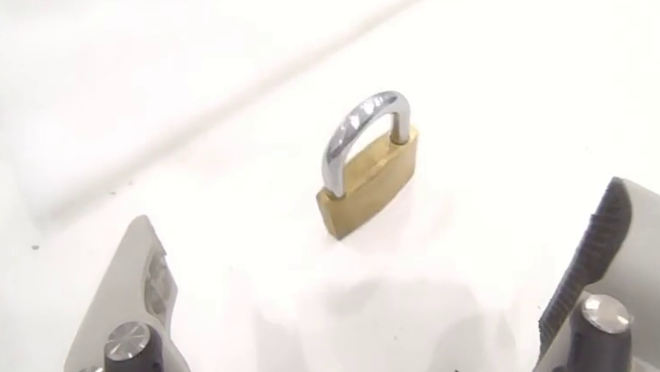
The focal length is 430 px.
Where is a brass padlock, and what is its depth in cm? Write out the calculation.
Location: (360, 186)
Edge pixels: (318, 207), (410, 116)
Size in pixels = sqrt((410 - 318)^2 + (207 - 116)^2) = 129 px
Physical size ≈ 4.6 cm
Distance from the camera = focal length * physical size / size in pixels = 430 * 4.6 / 129 = 15.3 cm
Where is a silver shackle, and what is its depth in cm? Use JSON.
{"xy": [387, 102], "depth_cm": 14.2}
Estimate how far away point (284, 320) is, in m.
0.164
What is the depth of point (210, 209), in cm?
18.2
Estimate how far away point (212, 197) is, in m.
0.184
